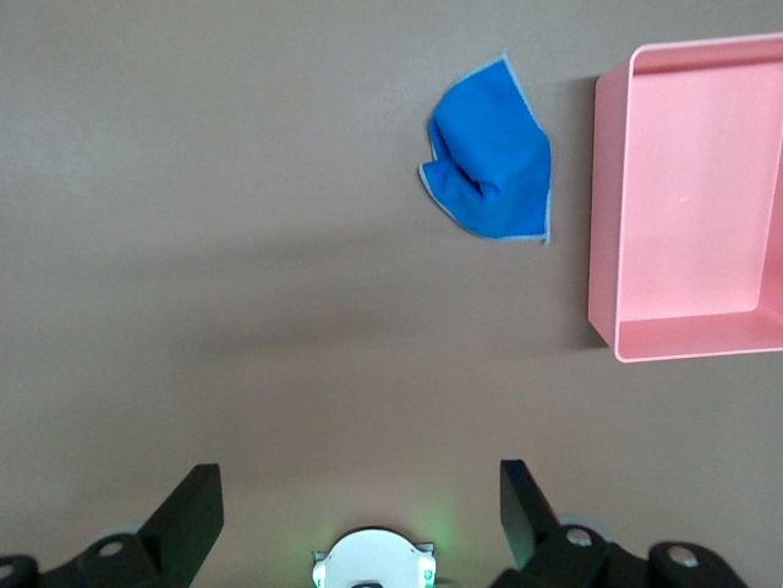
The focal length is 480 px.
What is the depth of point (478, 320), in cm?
62.1
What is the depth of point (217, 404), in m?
0.658
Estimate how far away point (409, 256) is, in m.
0.597
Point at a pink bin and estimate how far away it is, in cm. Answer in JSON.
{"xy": [686, 241], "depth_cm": 58.6}
